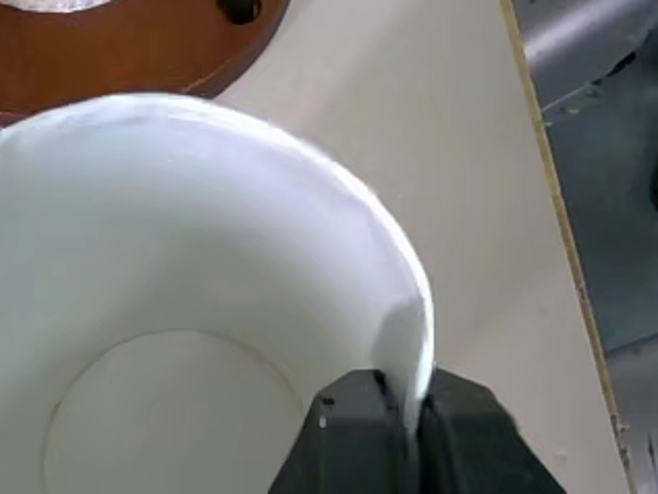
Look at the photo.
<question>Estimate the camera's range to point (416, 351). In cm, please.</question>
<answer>8.4</answer>
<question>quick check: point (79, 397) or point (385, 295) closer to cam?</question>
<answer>point (385, 295)</answer>
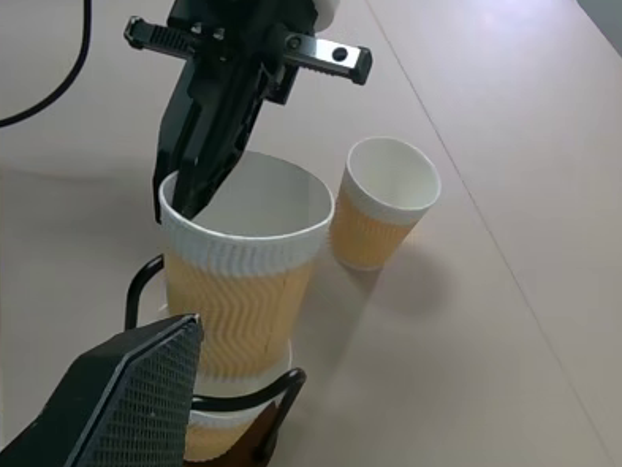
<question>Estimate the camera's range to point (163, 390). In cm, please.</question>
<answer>8.8</answer>
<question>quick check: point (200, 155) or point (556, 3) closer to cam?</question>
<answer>point (200, 155)</answer>
